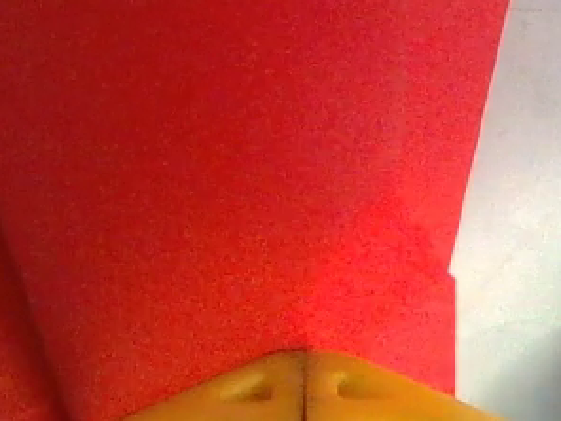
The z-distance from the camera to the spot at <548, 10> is 3.7 inches.
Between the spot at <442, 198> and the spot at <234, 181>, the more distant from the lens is the spot at <442, 198>.
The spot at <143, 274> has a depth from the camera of 2.9 inches.
